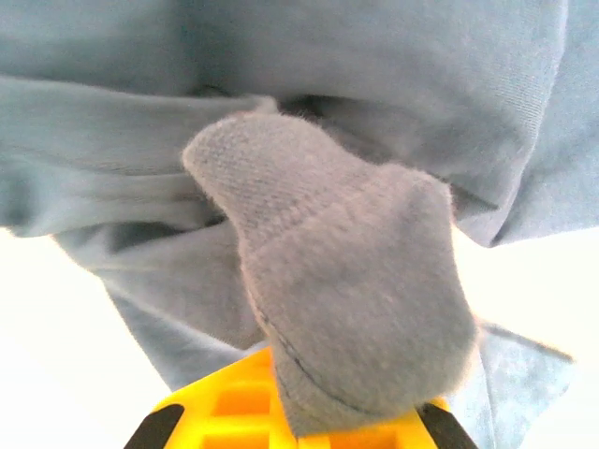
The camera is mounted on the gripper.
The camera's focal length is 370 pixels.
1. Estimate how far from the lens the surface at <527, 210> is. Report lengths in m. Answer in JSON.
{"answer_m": 0.146}
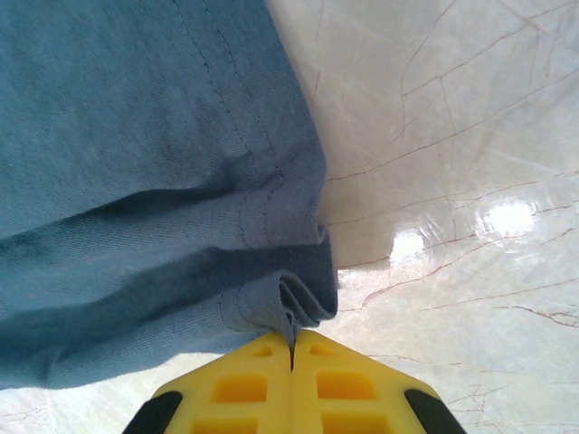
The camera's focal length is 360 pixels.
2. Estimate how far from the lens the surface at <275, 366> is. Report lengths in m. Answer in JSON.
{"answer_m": 0.072}
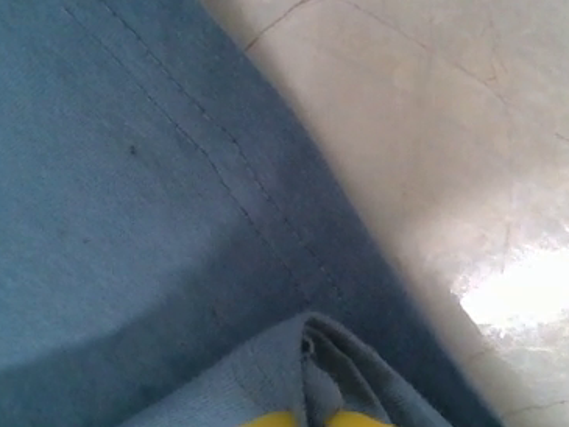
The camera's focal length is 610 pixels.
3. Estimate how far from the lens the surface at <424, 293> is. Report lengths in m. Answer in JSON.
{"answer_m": 0.115}
